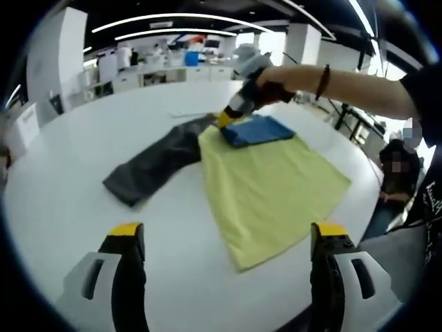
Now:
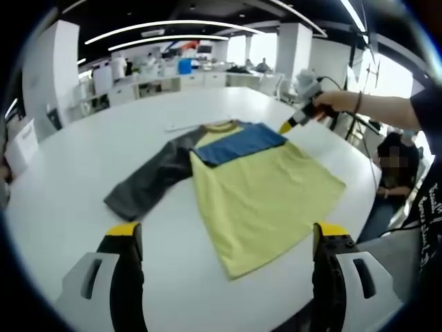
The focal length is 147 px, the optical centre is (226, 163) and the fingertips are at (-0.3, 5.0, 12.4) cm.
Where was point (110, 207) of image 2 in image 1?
[109, 189]
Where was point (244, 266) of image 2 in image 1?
[254, 257]
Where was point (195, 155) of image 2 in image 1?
[204, 140]
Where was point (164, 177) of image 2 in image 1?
[170, 160]
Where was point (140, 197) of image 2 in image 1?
[143, 179]
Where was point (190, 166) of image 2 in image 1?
[199, 150]
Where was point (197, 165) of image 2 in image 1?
[205, 150]
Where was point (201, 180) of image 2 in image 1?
[209, 164]
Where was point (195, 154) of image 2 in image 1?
[203, 139]
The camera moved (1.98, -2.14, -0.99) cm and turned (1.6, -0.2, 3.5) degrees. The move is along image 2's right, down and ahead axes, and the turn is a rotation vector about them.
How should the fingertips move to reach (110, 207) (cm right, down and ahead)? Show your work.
Match in image 1: (109, 189)
Lens distortion: too large to triangulate
Estimated depth ~ 21.6 cm
Right of the camera ~ -23.4 cm
Down from the camera ~ 8.8 cm
Offset = (right, down, depth) - fingertips = (-23.4, 8.8, 21.6) - (-0.3, 5.0, 12.4) = (-23.1, 3.8, 9.2) cm
If I closed now, would that point be between the fingertips? no
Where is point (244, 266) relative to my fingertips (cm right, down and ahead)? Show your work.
Match in image 1: (254, 257)
Lens distortion: too large to triangulate
Estimated depth ~ 17.5 cm
Right of the camera ~ 2.6 cm
Down from the camera ~ 15.1 cm
Offset = (right, down, depth) - fingertips = (2.6, 15.1, 17.5) - (-0.3, 5.0, 12.4) = (2.9, 10.1, 5.1) cm
If I closed now, would that point be between the fingertips? no
